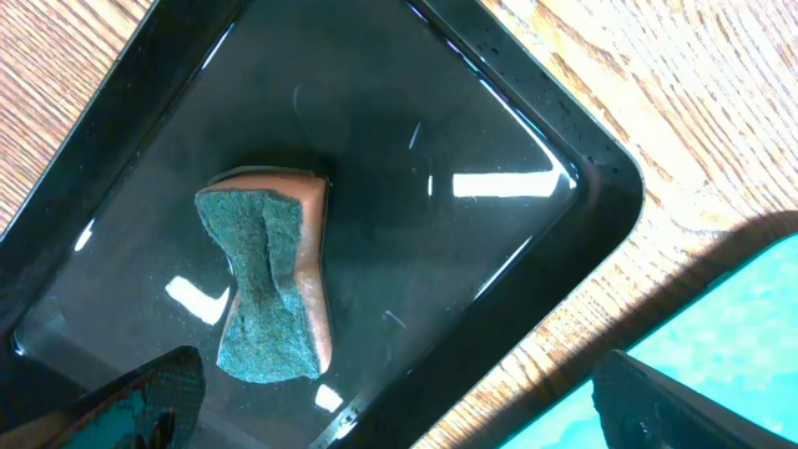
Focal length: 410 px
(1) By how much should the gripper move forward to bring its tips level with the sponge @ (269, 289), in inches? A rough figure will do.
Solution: 3 in in the pointing direction.
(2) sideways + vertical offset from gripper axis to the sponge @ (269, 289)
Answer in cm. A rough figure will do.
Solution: The gripper should go 6 cm left and 3 cm down.
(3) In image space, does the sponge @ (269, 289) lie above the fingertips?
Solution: Yes.
